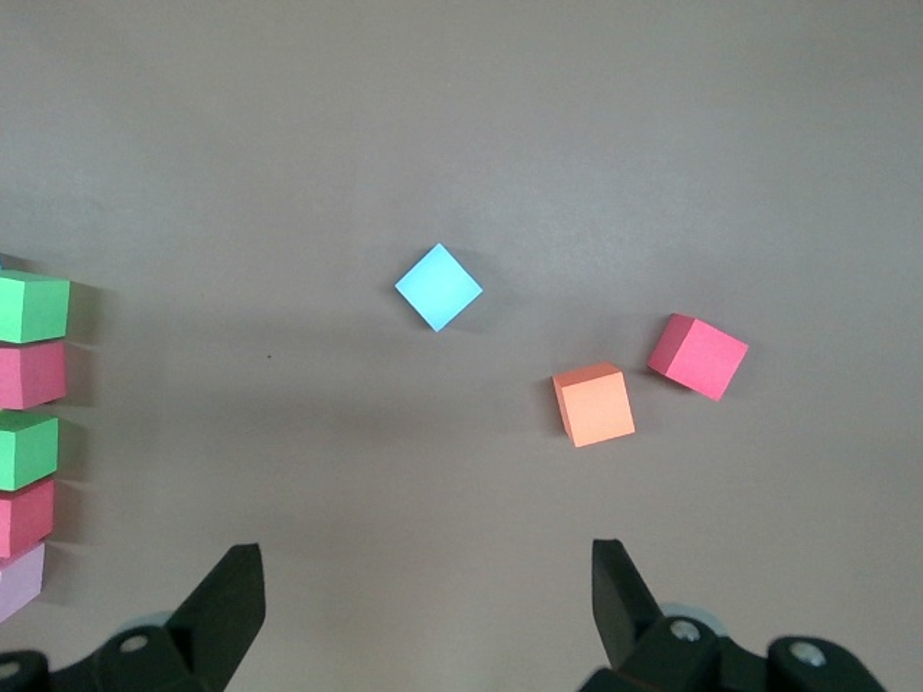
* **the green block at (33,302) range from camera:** 20.9 inches
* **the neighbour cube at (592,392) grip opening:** 2.5 inches
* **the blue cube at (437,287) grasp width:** 2.2 inches
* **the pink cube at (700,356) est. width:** 3.0 inches
